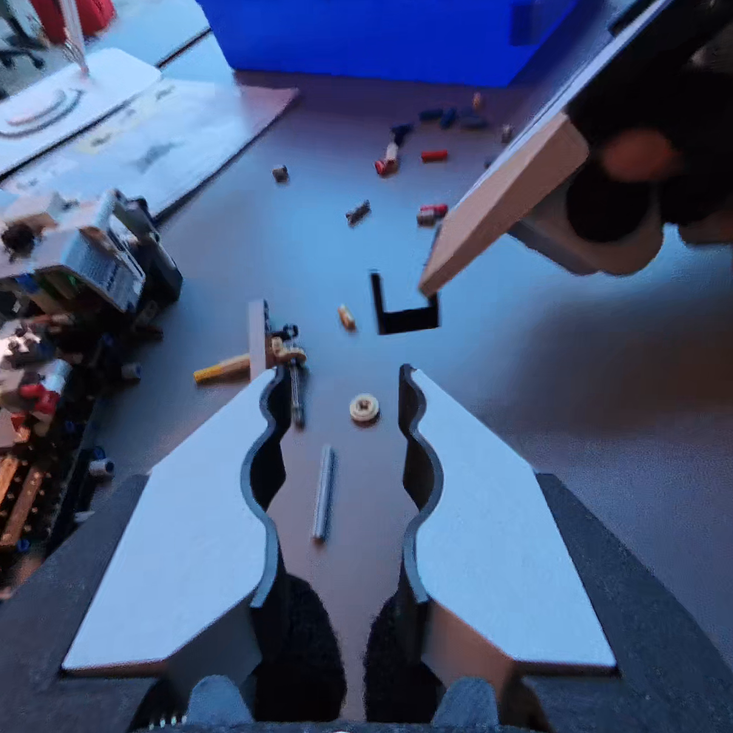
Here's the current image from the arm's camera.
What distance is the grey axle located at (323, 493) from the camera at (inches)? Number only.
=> 7.2
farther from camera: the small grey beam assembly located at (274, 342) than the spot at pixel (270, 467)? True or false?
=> true
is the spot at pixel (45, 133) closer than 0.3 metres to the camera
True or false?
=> false
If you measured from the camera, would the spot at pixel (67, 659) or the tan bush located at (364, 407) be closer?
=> spot at pixel (67, 659)
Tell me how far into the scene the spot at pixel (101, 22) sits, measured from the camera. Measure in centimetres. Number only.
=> 334.9
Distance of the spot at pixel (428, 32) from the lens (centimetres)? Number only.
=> 35.1
